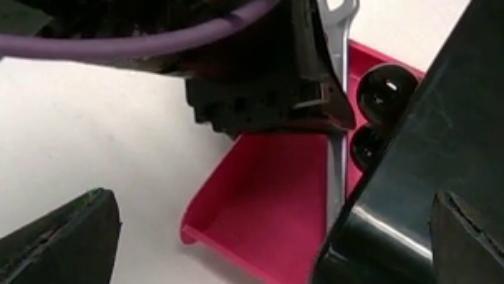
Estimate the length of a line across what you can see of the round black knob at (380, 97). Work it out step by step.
Physical size ≈ 2.9 cm
Edge pixels: (368, 120), (399, 65)
Size in the image = sqrt((399 - 368)^2 + (120 - 65)^2) = 63 px
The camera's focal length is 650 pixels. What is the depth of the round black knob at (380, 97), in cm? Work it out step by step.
Distance from the camera = focal length * physical size / size in the image = 650 * 2.9 / 63 = 29.9 cm
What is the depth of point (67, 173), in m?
0.455
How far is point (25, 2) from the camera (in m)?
0.210
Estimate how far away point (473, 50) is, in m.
0.276
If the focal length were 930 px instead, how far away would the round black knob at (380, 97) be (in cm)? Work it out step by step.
Distance from the camera = focal length * physical size / size in the image = 930 * 2.9 / 63 = 42.8 cm
